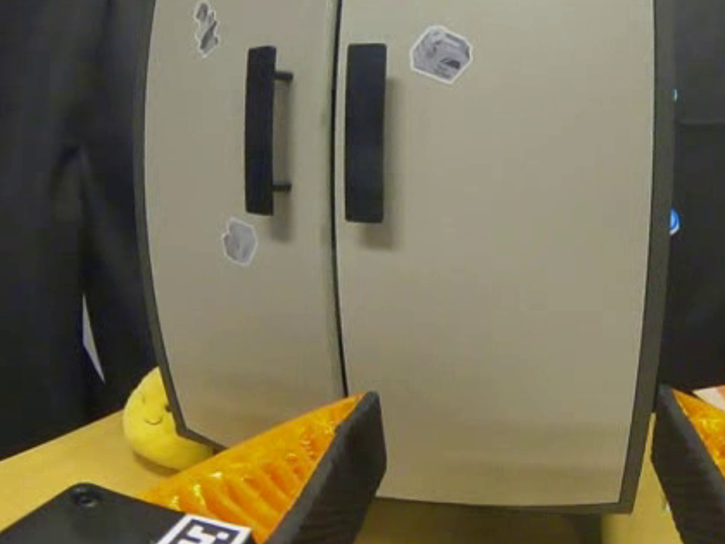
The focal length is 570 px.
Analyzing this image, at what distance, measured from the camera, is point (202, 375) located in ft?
1.683

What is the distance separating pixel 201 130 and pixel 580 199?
0.300 meters

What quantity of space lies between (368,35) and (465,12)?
68 mm

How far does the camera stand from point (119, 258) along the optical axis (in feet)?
3.071

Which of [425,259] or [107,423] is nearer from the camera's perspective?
[425,259]

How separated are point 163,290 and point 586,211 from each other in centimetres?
37.9

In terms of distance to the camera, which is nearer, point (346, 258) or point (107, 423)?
point (346, 258)

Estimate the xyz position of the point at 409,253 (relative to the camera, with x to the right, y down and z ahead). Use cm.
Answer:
(3.2, -1.5, 37.7)

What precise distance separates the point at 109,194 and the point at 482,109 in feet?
2.648

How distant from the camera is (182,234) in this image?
466mm

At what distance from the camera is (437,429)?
0.417 metres

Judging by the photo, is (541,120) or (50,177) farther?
(50,177)

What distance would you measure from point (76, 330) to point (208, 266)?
0.572 metres

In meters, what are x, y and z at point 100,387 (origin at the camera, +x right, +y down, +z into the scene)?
(-0.506, 0.262, 0.943)

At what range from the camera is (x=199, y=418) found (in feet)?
1.782

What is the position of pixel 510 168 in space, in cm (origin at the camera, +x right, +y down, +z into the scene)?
(9.4, -7.5, 33.8)

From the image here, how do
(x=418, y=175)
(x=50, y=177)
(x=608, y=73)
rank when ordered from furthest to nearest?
(x=50, y=177), (x=418, y=175), (x=608, y=73)

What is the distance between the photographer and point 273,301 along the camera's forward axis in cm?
43.7

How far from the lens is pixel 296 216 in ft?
1.323

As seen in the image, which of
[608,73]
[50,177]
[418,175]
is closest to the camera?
[608,73]

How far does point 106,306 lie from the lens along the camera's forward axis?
0.943 meters

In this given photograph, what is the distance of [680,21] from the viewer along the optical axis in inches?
30.67

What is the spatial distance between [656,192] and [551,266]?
90mm
